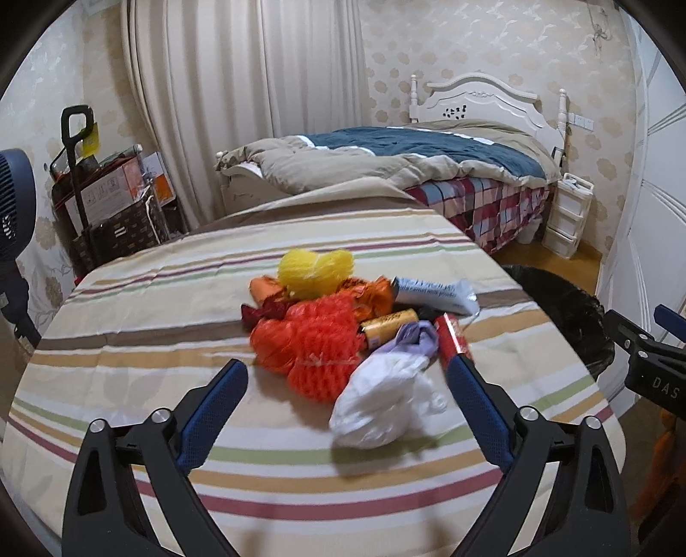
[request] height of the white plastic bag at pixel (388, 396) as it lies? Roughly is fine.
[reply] It stands 2in high.
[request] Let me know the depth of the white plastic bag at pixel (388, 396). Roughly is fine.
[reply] Roughly 5in from the viewpoint.
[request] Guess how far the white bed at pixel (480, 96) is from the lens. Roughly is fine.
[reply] I'd say 63in.
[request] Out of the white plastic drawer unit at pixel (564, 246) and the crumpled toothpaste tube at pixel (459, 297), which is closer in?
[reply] Should be the crumpled toothpaste tube.
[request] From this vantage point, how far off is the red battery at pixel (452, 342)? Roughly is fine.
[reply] I'd say 8in.
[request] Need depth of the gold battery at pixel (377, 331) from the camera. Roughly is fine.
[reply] Roughly 8in.
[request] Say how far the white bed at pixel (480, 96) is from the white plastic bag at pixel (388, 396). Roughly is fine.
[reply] I get 100in.
